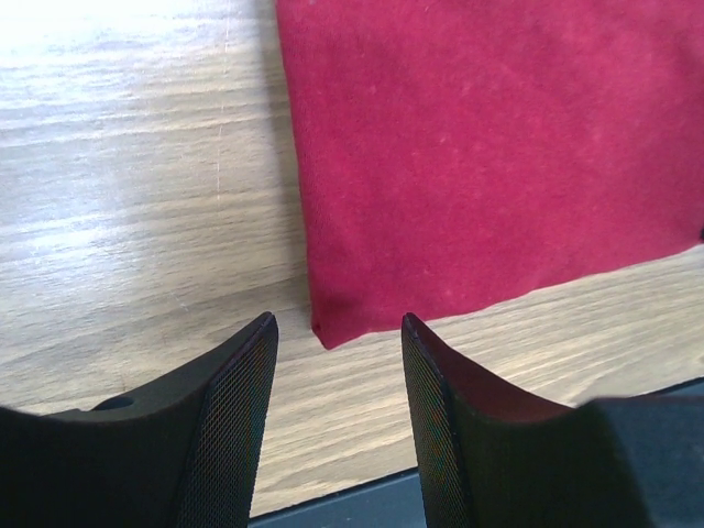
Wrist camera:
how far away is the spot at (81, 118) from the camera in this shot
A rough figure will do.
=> 13 cm.
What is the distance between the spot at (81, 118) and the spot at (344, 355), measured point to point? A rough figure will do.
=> 13 cm.
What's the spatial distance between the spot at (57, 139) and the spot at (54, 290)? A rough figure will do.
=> 5 cm.
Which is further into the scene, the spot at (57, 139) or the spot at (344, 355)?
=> The spot at (344, 355).
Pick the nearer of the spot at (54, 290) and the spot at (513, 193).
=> The spot at (54, 290).
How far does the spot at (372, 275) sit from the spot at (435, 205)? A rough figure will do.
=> 4 cm.
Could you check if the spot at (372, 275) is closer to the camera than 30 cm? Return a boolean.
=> True
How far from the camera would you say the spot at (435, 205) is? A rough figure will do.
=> 17 cm.
